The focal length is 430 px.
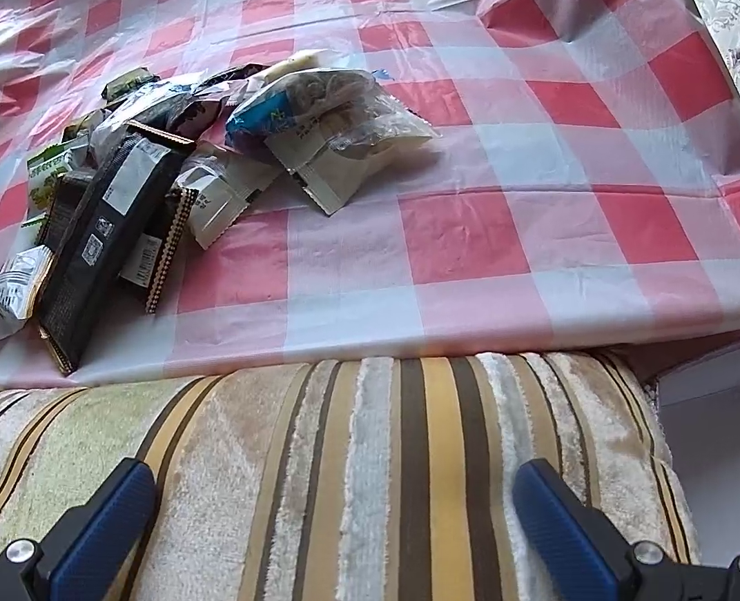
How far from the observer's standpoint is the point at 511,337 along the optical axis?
6.68 inches

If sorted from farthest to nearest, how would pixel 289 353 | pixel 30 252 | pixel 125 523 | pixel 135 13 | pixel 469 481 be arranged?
pixel 135 13, pixel 30 252, pixel 289 353, pixel 469 481, pixel 125 523

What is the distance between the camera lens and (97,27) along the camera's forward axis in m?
0.385

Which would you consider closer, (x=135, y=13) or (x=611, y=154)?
(x=611, y=154)

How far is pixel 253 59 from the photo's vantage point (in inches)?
12.24

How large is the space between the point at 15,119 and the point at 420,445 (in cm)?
57.8

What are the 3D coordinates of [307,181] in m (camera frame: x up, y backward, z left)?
(0.062, -0.213, 0.031)

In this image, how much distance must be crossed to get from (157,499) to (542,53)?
37.9 cm

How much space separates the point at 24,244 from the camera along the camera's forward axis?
0.235 meters

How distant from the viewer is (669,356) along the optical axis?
18.4cm

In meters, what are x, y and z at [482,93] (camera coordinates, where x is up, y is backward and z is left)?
(0.143, -0.261, -0.079)

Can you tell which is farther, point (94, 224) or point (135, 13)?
point (135, 13)

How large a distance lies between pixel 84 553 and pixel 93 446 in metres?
0.065

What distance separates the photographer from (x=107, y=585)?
0.210 feet

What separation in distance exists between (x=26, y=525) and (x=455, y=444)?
13.7 cm

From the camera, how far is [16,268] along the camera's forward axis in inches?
7.54

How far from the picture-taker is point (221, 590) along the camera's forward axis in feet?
0.256

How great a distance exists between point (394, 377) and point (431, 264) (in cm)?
7.2

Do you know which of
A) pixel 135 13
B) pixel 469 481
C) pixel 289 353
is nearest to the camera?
pixel 469 481

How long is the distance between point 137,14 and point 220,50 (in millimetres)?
200

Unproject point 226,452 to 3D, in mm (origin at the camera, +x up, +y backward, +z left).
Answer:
(-43, -111, 41)

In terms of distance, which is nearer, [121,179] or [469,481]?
[469,481]

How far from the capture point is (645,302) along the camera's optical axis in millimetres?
173
